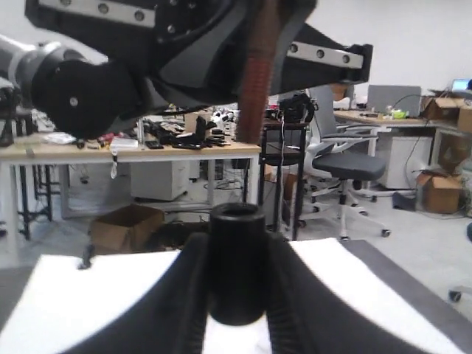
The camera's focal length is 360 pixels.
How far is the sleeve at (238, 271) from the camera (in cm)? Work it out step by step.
Physical size ≈ 3.5 cm
Edge pixels: (238, 203), (238, 325)
Size in pixels = 325 - 203 = 122 px
Depth = focal length × physical size / size in pixels = 360 × 3.5 / 122 = 10.3 cm
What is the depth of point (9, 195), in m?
1.699
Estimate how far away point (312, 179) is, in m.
3.471
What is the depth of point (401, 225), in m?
2.865
